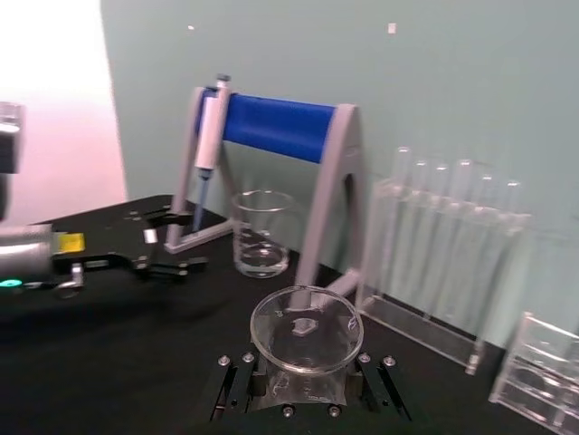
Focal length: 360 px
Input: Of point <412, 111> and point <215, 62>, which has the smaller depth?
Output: Point <412, 111>
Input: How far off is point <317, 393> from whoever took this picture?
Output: 13.7cm
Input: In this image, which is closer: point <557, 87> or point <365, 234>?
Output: Point <557, 87>
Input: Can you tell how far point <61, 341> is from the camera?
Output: 41.8cm
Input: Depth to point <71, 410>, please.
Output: 33.7cm
